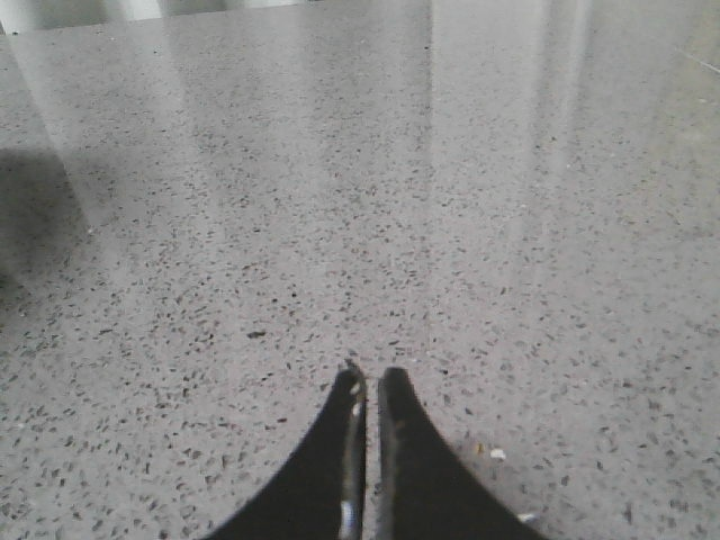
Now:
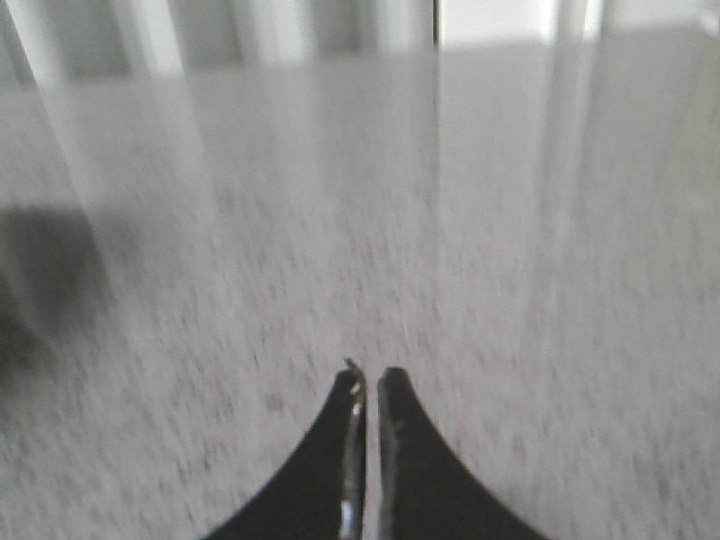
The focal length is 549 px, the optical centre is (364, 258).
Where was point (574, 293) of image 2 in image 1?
[568, 227]
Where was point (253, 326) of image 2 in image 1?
[236, 264]
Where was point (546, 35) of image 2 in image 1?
out of view
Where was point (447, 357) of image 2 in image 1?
[436, 290]
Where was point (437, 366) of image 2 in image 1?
[426, 299]
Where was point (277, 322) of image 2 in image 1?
[260, 259]
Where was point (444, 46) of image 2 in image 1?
out of view
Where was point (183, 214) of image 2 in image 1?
[163, 156]
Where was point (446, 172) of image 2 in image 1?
[437, 113]
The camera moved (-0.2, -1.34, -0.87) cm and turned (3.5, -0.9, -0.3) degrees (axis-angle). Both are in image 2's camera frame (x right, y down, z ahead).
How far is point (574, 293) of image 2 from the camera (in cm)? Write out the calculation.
In image 1: (568, 227)
Lens distortion: small
Without the rotation = (568, 227) rotated by (-3.5, 0.9, 0.3) degrees = (578, 262)
Shift in y = 262 - 293 = -31 px
Pixels from centre = 262 - 258 = 4 px
Depth = (focal length · move down - pixels from centre · move ahead) / shift = (549 · (-1.34) - 4 · (-0.87)) / (-31) = (-735.66 - (-3.48)) / (-31) = -732.18 / (-31) = 23.6 cm
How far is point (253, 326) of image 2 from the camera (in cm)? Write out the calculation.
In image 1: (236, 264)
Lens distortion: small
Without the rotation = (236, 264) rotated by (-3.5, 0.9, 0.3) degrees = (245, 297)
Shift in y = 297 - 326 = -29 px
Pixels from centre = 297 - 258 = 39 px
Depth = (focal length · move down - pixels from centre · move ahead) / shift = (549 · (-1.34) - 39 · (-0.87)) / (-29) = (-735.66 - (-33.93)) / (-29) = -701.73 / (-29) = 24.2 cm
